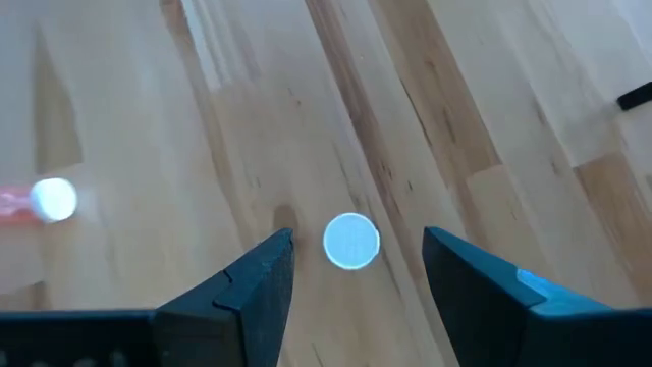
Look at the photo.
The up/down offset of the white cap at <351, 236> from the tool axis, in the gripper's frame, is 0.8 in down.
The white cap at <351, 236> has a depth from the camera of 6.1 in.
